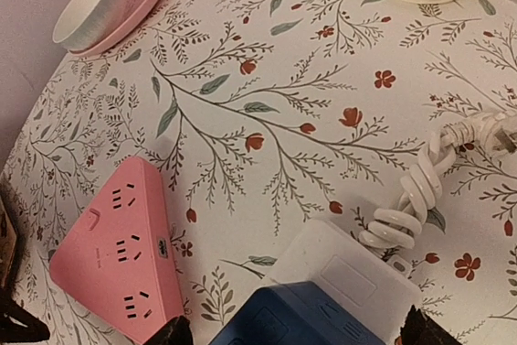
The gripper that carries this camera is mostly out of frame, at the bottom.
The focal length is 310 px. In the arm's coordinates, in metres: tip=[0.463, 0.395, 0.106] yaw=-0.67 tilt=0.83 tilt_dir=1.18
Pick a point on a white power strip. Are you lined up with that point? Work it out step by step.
White power strip: at (372, 289)
Where the gripper would land if lowered vertically: (300, 331)
Gap right in the picture ≈ 0.021 m
Gap up in the picture ≈ 0.012 m
Picture right, in the arm's axes = (cos(yaw), sin(yaw)) = (cos(-0.67), sin(-0.67)) = (0.784, -0.621)
Picture up, in the arm's axes = (-sin(yaw), cos(yaw)) = (0.621, 0.784)
Move = gap right * picture right + gap up * picture up = 0.021 * (0.784, -0.621) + 0.012 * (0.621, 0.784) = (0.024, -0.004) m
New position = tip + move = (0.463, 0.395) + (0.024, -0.004) = (0.487, 0.391) m
Distance to move = sqrt(0.024^2 + (-0.004)^2) = 0.024 m
Lined up (within 0.02 m)? 0.024 >= 0.02, so no
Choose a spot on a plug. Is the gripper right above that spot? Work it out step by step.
Plug: at (498, 132)
Where the gripper would land if lowered vertically: (300, 331)
Gap right in the picture ≈ 0.111 m
Gap up in the picture ≈ 0.095 m
Picture right, in the arm's axes = (cos(yaw), sin(yaw)) = (cos(-0.67), sin(-0.67)) = (0.784, -0.621)
Picture up, in the arm's axes = (-sin(yaw), cos(yaw)) = (0.621, 0.784)
Move = gap right * picture right + gap up * picture up = 0.111 * (0.784, -0.621) + 0.095 * (0.621, 0.784) = (0.146, 0.006) m
New position = tip + move = (0.463, 0.395) + (0.146, 0.006) = (0.609, 0.401) m
Distance to move = sqrt(0.146^2 + 0.006^2) = 0.146 m
Lined up (within 0.02 m)? 0.146 >= 0.02, so no
